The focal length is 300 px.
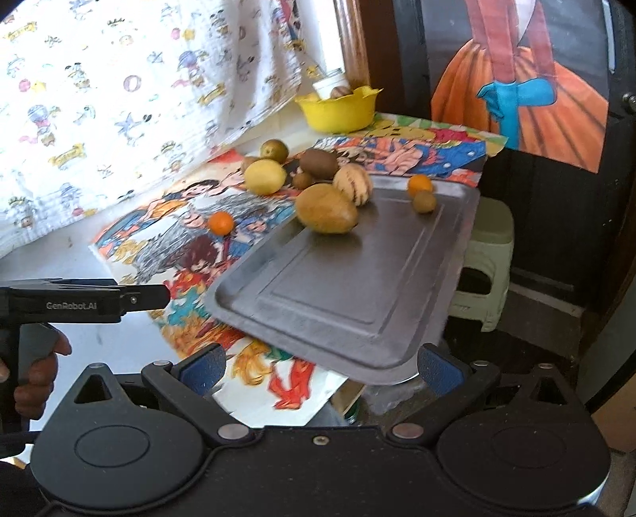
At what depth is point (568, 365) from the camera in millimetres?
713

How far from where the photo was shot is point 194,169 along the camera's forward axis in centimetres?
55.5

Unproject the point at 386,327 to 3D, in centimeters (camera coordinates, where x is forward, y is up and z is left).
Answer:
(21.4, -3.9, -4.8)

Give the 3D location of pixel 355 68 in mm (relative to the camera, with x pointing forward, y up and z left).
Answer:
(670, 565, -93)

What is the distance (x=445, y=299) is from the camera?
0.676 feet

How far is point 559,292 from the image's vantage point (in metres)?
0.881

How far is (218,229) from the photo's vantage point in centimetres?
35.0

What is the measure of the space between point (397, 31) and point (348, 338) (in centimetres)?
98.4

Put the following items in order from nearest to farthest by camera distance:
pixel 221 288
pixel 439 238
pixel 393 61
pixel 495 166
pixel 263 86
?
pixel 221 288
pixel 439 238
pixel 263 86
pixel 393 61
pixel 495 166

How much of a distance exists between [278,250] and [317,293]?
0.082 meters

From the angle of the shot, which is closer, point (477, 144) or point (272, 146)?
point (477, 144)

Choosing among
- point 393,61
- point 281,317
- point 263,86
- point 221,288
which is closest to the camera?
point 281,317

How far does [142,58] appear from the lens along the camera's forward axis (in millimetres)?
343

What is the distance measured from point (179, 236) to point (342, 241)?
0.216 m

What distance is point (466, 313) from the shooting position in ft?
2.894

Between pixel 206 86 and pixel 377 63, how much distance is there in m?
0.504

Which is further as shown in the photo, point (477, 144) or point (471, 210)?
point (477, 144)

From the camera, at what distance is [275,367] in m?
0.195

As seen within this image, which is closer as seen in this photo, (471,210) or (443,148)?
(471,210)

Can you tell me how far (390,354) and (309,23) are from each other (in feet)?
2.842

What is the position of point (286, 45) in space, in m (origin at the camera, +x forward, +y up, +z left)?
(0.569, 0.563, 0.086)

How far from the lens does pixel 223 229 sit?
0.351 m
